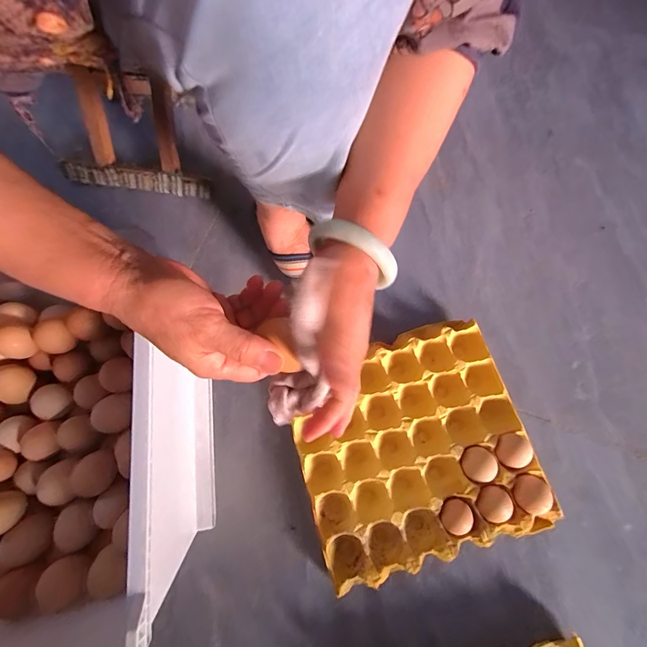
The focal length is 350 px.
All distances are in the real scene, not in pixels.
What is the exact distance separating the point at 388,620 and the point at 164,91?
78.1 centimetres

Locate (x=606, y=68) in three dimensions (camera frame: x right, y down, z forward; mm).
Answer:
(539, -484, 670)

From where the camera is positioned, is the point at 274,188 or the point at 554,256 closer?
the point at 274,188

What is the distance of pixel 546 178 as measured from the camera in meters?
0.610

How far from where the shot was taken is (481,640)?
41.3 centimetres

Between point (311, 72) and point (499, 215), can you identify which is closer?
point (311, 72)

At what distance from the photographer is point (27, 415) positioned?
42.0cm

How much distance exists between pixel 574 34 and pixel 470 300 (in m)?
0.611

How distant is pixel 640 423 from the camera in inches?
19.08

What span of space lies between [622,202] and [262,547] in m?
0.767

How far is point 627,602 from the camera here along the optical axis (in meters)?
0.427

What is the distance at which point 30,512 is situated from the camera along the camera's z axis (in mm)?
383

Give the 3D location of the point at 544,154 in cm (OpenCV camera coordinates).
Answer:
(39.5, -30.2, 62.8)

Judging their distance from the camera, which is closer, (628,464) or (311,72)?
(311,72)

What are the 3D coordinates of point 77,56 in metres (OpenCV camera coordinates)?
(-0.190, -0.206, 0.272)

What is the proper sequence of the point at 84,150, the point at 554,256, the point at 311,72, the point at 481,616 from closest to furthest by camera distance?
1. the point at 311,72
2. the point at 481,616
3. the point at 554,256
4. the point at 84,150

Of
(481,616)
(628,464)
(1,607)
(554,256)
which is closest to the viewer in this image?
(1,607)

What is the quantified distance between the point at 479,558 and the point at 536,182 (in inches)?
23.18

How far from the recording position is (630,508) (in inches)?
18.00

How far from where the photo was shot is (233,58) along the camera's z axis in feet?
0.509

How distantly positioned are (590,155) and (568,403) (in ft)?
1.443

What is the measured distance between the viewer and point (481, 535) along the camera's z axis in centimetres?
41.7

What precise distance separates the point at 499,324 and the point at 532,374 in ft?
0.275
